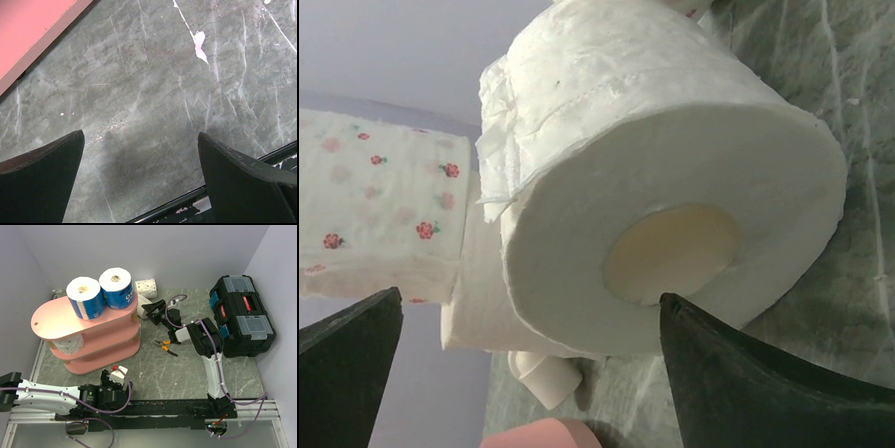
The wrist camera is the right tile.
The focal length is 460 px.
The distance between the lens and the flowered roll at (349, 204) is 232 mm.
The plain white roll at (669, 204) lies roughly 58 mm from the fingertips.
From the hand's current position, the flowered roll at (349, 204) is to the left.
